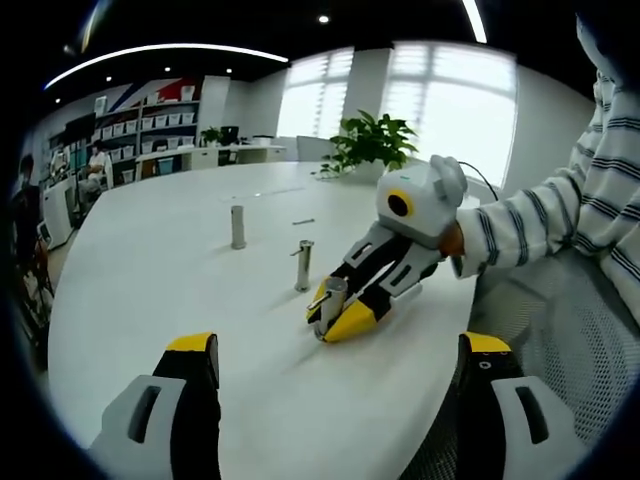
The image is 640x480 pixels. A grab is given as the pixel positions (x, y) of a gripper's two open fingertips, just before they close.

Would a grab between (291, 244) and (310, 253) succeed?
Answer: No

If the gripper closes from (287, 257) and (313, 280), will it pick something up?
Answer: Yes

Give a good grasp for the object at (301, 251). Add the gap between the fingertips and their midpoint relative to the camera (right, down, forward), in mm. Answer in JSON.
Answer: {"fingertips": [[287, 256], [318, 278]], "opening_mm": 53, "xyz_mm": [-37, 25, 236]}

